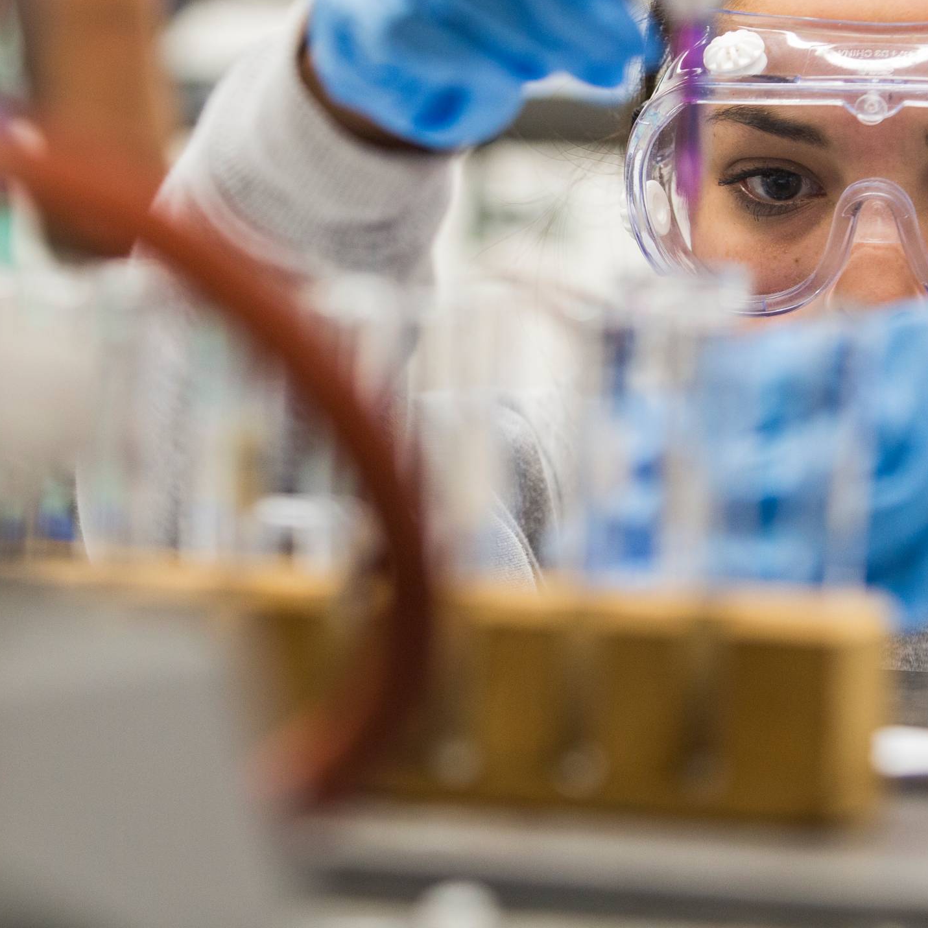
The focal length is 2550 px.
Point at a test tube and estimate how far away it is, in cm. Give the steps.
Pixel: (683, 413)
Endpoints: (683, 582), (690, 275)
Apparent span = √((690 - 683)² + (582 - 275)²) = 307 px
Physical span ≈ 7.7 cm
Depth = focal length × physical span / apparent span = 2550 × 7.7 / 307 = 64.0 cm
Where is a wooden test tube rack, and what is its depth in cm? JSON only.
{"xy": [580, 686], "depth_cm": 64.2}
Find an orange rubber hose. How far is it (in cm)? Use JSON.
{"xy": [311, 372], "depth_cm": 55.9}
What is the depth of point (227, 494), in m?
0.67
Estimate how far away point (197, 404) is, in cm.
67.4
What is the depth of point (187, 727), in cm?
53.3
